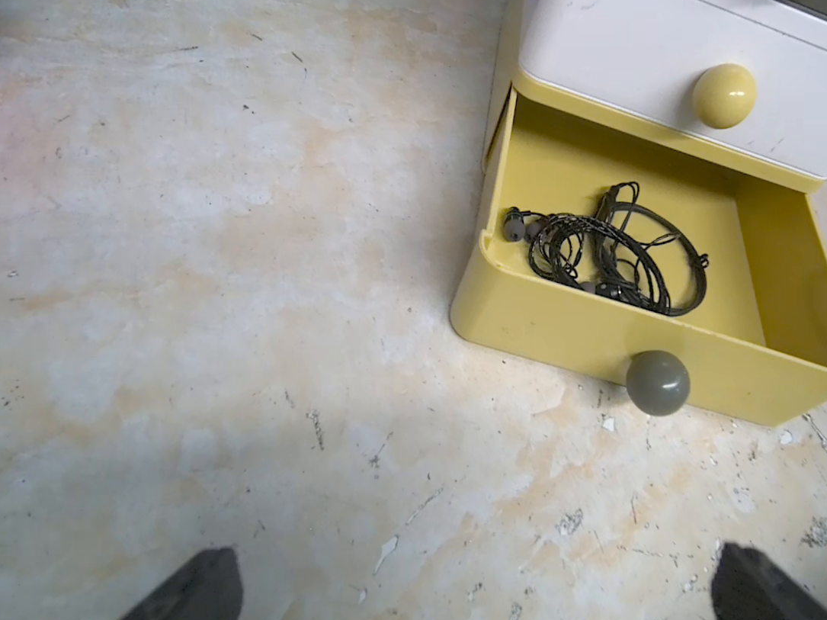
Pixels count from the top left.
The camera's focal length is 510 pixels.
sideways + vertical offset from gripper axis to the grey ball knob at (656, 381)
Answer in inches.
Move 3.0 inches right and 2.1 inches down.
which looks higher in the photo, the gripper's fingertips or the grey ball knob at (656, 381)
The grey ball knob at (656, 381) is higher in the photo.
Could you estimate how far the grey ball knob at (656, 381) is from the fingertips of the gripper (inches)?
Close to 6.2 inches.
